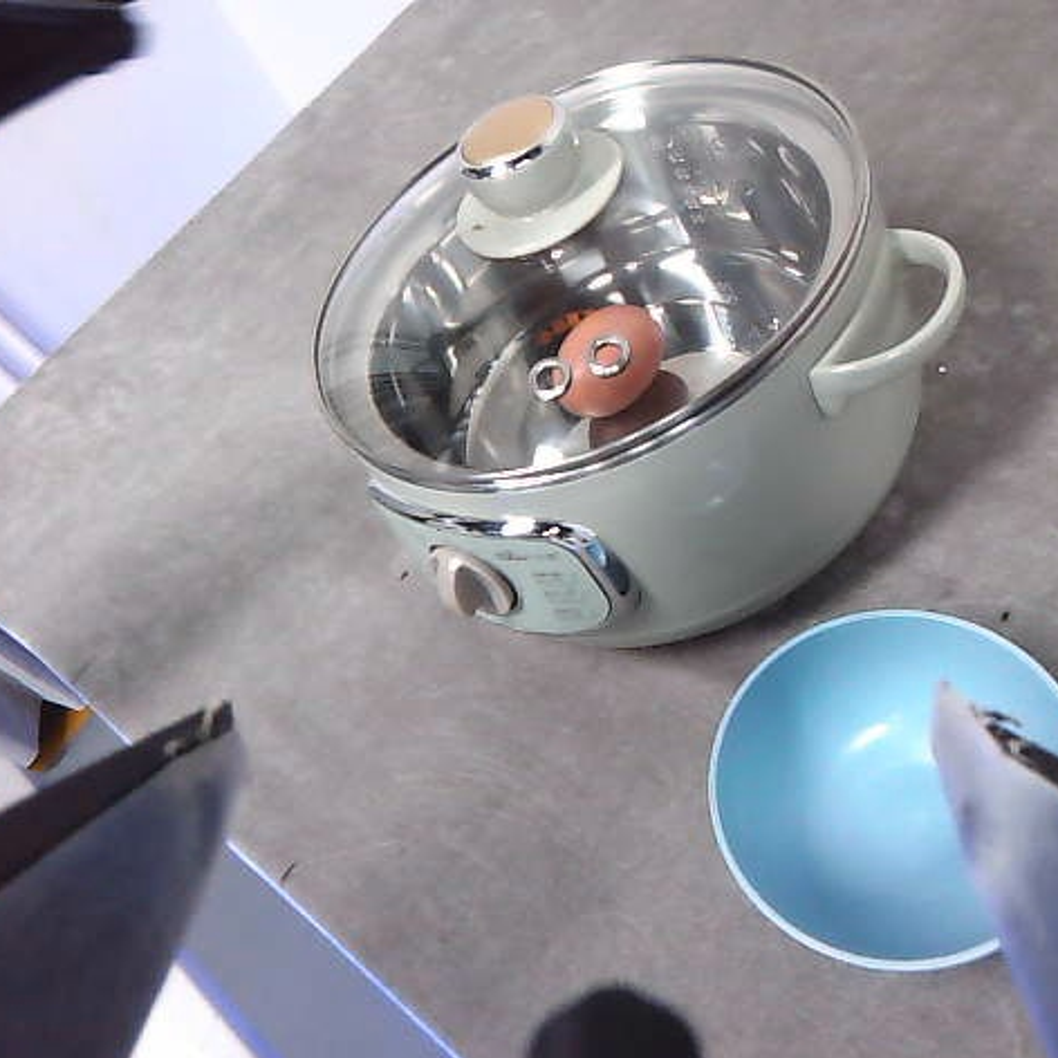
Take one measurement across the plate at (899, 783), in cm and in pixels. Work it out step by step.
Physical span ≈ 11.8 cm
Edges: (801, 941), (972, 624)
Span in the image = sqrt((972 - 801)^2 + (941 - 624)^2) = 360 px
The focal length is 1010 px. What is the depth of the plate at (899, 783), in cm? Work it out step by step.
Distance = focal length * physical span / span in the image = 1010 * 11.8 / 360 = 33.1 cm
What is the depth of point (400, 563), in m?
0.545
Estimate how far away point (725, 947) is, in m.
0.370
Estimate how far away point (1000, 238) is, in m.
0.512
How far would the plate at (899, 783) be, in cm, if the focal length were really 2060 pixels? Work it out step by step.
Distance = focal length * physical span / span in the image = 2060 * 11.8 / 360 = 67.5 cm
